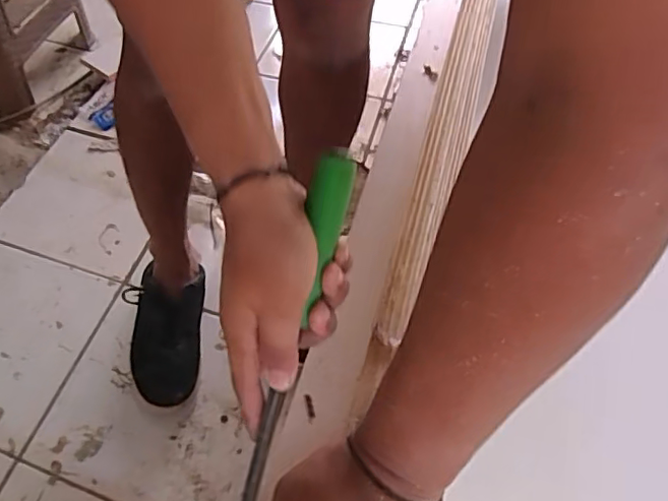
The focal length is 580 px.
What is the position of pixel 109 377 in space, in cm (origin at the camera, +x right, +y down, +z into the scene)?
(-33.0, 18.5, 81.4)

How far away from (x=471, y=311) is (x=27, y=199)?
98.5cm

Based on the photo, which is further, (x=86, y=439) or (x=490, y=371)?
(x=86, y=439)

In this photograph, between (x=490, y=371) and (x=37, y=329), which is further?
(x=37, y=329)

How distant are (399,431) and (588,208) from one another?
16.3cm

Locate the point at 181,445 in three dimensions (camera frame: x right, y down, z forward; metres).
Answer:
(-0.209, 0.260, 0.776)

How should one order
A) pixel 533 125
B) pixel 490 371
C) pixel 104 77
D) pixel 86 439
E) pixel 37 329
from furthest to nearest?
pixel 104 77 > pixel 37 329 > pixel 86 439 > pixel 490 371 > pixel 533 125

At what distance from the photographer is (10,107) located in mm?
1147

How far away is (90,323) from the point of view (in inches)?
33.99

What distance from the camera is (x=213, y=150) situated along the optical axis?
327mm

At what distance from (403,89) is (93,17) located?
102.2 centimetres

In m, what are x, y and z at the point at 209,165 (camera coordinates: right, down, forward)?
(-0.073, -0.050, 0.327)

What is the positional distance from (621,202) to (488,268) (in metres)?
0.05

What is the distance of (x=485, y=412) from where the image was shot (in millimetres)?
307

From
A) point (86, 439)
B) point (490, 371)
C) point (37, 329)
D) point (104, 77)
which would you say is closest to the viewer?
point (490, 371)

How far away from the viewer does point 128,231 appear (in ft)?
3.21

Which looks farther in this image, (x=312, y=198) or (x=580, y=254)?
(x=312, y=198)

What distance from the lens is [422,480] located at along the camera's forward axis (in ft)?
1.12

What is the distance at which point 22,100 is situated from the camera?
113.2 cm

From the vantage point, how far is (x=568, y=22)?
0.20 meters

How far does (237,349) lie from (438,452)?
0.396 feet

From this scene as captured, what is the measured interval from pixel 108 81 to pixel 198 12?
40.42 inches

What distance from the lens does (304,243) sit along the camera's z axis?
0.33 metres
